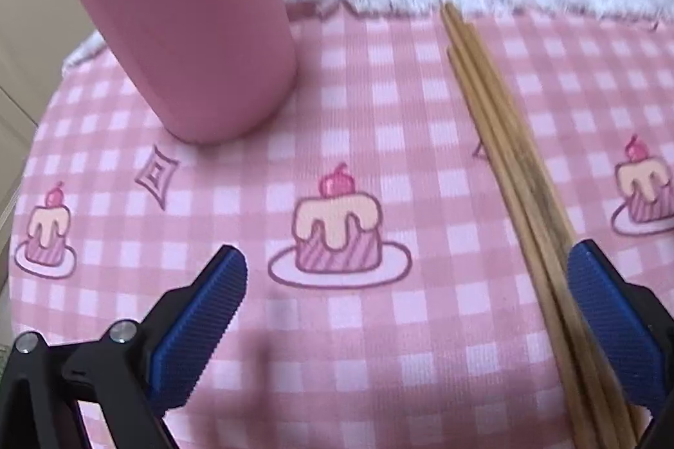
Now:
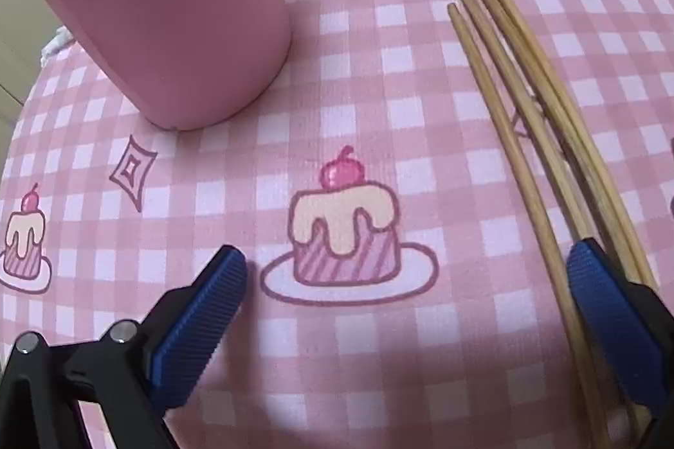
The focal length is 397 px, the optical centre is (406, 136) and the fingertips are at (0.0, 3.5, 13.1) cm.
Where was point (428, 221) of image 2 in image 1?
[405, 224]
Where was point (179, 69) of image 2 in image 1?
[210, 92]
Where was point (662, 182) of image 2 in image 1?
[604, 200]
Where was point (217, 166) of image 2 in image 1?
[234, 174]
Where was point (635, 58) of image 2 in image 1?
[588, 94]
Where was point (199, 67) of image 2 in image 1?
[225, 92]
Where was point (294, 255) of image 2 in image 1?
[297, 248]
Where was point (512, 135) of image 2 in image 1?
[476, 158]
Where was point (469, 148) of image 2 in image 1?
[440, 167]
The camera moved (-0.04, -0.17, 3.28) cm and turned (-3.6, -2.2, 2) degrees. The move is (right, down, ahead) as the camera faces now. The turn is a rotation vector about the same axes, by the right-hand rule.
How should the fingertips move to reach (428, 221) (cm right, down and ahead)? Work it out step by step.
Match in image 1: (405, 224)
Lens distortion: small
Without the rotation = (405, 224) rotated by (3.6, 2.2, -2) degrees = (423, 198)
Shift in y = 198 - 221 = -23 px
Pixels from centre = 198 - 136 = 62 px
Depth = (focal length * move down - pixels from centre * move ahead) / shift = (397 * (-0.17) - 62 * 3.28) / (-23) = (-67.49 - 203.36) / (-23) = -270.85 / (-23) = 11.8 cm
Right of the camera = (x - centre x) * depth / focal length = (428 - 406) * 11.8 / 397 = 0.7 cm
Down from the camera = (y - centre y) * depth / focal length = (221 - 136) * 11.8 / 397 = 2.5 cm
Offset = (right, down, depth) - fingertips = (0.7, 2.5, 11.8) - (0.0, 3.5, 13.1) = (0.7, -1.0, -1.3) cm
Between the fingers? maybe
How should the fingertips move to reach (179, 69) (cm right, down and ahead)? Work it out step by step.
Match in image 1: (210, 92)
Lens distortion: too large to triangulate
Estimated depth ≈ 11.1 cm
Right of the camera ≈ -7.3 cm
Down from the camera ≈ -2.1 cm
Offset = (right, down, depth) - fingertips = (-7.3, -2.1, 11.1) - (0.0, 3.5, 13.1) = (-7.3, -5.6, -2.0) cm
Between the fingers? no
